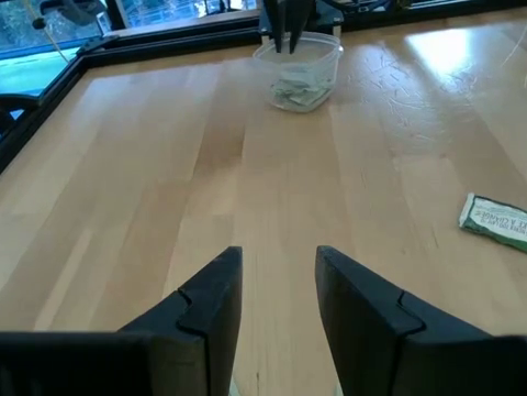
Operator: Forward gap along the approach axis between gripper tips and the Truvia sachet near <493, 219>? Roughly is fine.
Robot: 14 centimeters
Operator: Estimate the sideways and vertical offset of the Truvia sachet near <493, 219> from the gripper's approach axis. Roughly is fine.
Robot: 17 centimeters right; 5 centimeters down
